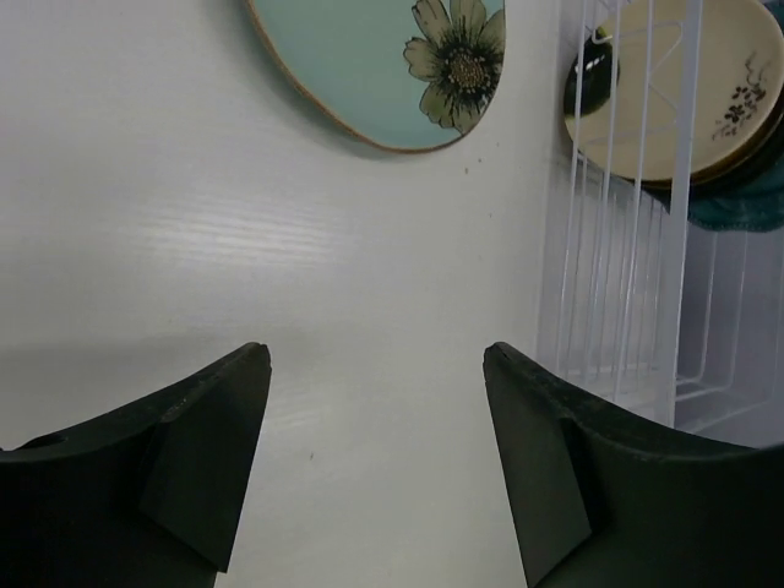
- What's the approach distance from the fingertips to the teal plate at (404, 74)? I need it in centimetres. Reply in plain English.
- Only counting the approach direction, the teal plate at (404, 74) is forward of the fingertip plane by 20.9 cm.
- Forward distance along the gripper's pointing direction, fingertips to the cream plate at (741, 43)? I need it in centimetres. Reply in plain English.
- Only counting the approach direction, the cream plate at (741, 43) is forward of the fingertip plane by 28.7 cm.
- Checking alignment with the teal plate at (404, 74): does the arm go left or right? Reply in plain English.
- For alignment with the teal plate at (404, 74), the direction of travel is right.
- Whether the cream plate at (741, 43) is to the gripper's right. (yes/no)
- Yes
